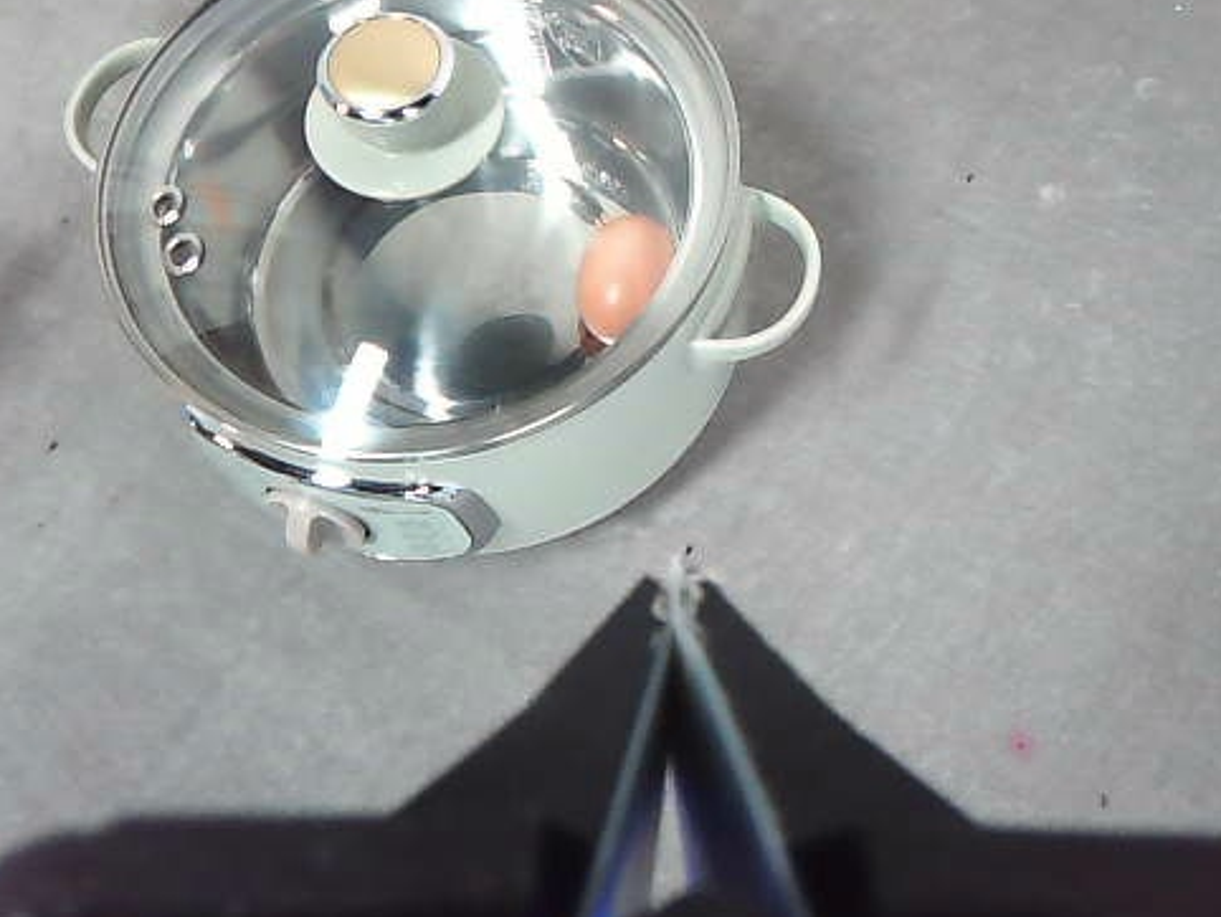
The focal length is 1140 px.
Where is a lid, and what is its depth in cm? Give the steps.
Location: (421, 158)
Endpoints: (103, 218), (736, 152)
Size in the image = √((736 − 103)² + (218 − 152)²) = 636 px
Physical size ≈ 23.4 cm
Depth = focal length × physical size / size in the image = 1140 × 23.4 / 636 = 41.9 cm
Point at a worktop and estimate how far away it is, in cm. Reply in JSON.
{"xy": [1072, 287], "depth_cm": 54.6}
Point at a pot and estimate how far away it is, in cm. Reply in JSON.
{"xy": [431, 234], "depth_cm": 55.0}
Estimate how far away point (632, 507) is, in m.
0.511
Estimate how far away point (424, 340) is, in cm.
52.7
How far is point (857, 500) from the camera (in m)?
0.510
